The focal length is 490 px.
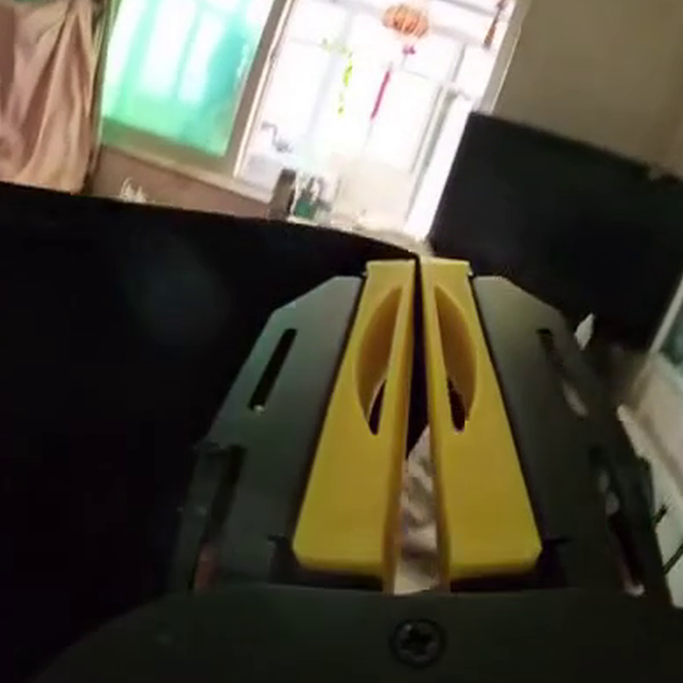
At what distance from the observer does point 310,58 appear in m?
1.919

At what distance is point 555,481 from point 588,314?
1.669 meters

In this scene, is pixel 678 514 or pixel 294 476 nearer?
pixel 294 476

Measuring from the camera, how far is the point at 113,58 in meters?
1.992

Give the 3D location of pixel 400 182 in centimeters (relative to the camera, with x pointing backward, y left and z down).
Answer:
(-201.7, -24.4, -67.8)

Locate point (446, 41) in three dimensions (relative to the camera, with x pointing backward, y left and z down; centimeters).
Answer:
(-175.8, -41.1, -123.6)

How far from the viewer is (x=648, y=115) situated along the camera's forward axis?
4.846 ft

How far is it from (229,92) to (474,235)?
4.151 feet

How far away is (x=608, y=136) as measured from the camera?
1548mm

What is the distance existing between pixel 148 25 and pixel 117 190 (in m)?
0.789

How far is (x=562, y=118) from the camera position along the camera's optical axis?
157.1cm

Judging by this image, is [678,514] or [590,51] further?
[590,51]

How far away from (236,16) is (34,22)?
2.871 ft

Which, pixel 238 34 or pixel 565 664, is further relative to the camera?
pixel 238 34

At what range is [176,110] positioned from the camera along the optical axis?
81.24 inches

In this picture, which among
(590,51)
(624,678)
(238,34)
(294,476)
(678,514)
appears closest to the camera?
(624,678)

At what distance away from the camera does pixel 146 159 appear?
6.617 feet

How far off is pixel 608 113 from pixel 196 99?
1.771 meters

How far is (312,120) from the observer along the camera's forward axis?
6.632 feet

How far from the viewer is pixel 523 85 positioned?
1.564 meters

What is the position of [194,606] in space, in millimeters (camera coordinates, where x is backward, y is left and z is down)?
(-55, 18, 32)

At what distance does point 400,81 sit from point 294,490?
212.8 cm

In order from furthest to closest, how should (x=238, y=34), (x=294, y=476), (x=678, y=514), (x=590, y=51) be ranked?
1. (x=238, y=34)
2. (x=590, y=51)
3. (x=678, y=514)
4. (x=294, y=476)
